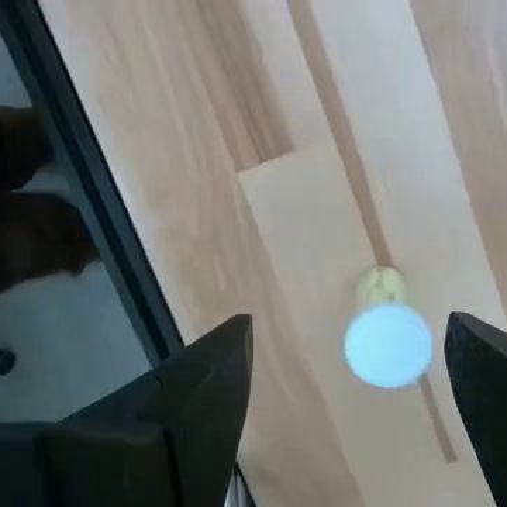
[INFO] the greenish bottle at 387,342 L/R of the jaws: right
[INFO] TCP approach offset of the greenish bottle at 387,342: 0.8 in
